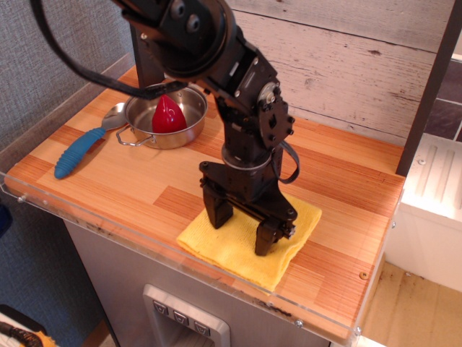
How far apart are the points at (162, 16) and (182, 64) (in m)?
0.032
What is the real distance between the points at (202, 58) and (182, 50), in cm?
1.1
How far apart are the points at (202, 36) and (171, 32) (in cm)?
2.2
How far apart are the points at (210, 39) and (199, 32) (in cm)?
0.7
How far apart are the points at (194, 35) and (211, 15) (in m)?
0.014
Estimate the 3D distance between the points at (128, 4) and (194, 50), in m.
0.036
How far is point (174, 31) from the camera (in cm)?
19.7
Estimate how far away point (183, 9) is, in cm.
19.6
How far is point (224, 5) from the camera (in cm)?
21.9
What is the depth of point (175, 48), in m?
0.213
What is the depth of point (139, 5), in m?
0.187
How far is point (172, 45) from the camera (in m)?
0.210
